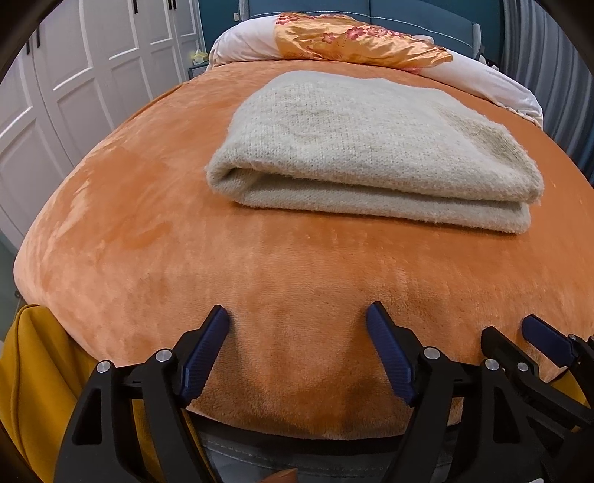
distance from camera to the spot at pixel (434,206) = 12.7 cm
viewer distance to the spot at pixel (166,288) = 11.9 cm
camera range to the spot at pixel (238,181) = 13.2 cm
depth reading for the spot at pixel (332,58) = 69.7 cm
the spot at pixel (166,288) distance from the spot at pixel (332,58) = 102.1 cm
